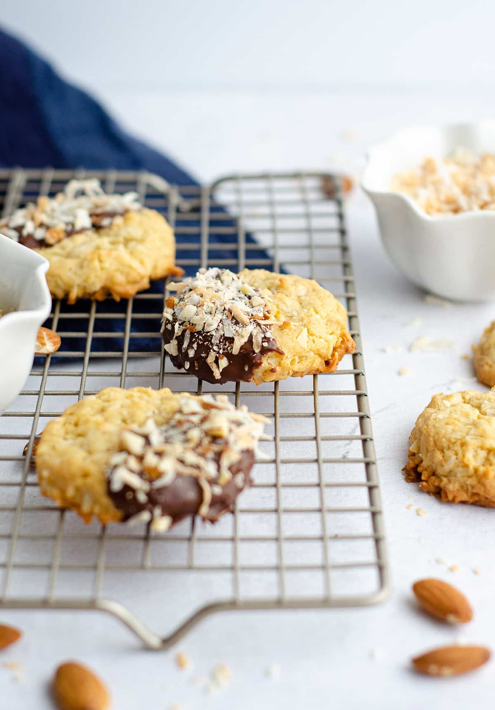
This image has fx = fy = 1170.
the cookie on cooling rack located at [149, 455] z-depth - 34.9 cm
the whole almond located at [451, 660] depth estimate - 34.0 cm
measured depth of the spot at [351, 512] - 38.8 cm
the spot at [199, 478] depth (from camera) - 34.7 cm
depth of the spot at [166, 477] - 34.4 cm
